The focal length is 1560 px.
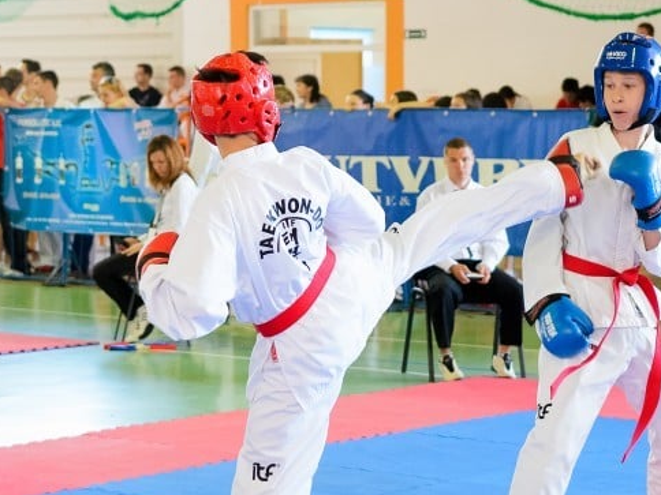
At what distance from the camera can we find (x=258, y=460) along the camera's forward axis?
4.03 meters

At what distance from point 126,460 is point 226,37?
13.1 m

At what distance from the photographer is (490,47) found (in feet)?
57.4

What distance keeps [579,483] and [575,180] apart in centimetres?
220

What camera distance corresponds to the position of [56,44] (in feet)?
69.4

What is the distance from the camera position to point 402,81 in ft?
59.9

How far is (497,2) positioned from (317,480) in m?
11.7

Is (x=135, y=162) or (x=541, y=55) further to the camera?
(x=541, y=55)

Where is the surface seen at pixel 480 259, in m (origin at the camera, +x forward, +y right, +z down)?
(9.08, 0.87, 0.07)

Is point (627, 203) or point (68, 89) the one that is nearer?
point (627, 203)

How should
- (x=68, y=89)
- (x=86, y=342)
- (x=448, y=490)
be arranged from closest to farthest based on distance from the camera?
(x=448, y=490) → (x=86, y=342) → (x=68, y=89)

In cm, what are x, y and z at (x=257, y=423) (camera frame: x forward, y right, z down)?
(405, -19, 46)

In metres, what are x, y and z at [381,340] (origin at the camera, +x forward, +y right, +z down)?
(11.10, 0.36, 0.66)

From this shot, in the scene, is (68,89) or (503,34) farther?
(68,89)

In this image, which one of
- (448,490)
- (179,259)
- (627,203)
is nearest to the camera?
(179,259)

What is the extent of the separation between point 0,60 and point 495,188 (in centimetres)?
1821

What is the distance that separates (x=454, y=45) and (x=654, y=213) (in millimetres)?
13412

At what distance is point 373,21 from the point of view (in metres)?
19.0

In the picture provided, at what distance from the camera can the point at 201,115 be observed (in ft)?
13.4

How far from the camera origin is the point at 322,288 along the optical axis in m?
4.13

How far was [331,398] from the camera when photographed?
13.8 feet

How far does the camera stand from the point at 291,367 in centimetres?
405

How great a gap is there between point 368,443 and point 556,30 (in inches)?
409
